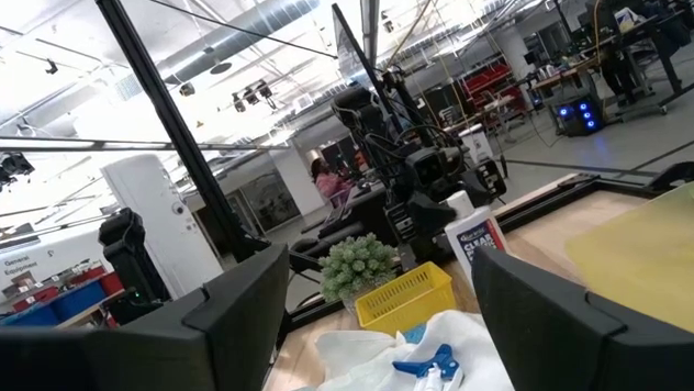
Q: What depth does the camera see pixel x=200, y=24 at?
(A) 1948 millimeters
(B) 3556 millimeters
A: (B) 3556 millimeters
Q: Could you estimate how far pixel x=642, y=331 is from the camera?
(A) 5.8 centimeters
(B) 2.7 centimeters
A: (A) 5.8 centimeters
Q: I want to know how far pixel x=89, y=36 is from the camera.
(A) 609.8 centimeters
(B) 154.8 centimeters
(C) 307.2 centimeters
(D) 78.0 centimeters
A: (C) 307.2 centimeters
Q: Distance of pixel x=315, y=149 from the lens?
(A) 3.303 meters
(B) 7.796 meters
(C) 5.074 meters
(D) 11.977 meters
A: (C) 5.074 meters
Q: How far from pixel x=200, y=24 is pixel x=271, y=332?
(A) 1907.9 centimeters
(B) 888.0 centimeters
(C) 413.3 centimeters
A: (C) 413.3 centimeters
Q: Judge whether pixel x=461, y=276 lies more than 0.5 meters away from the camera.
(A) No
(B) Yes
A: (B) Yes
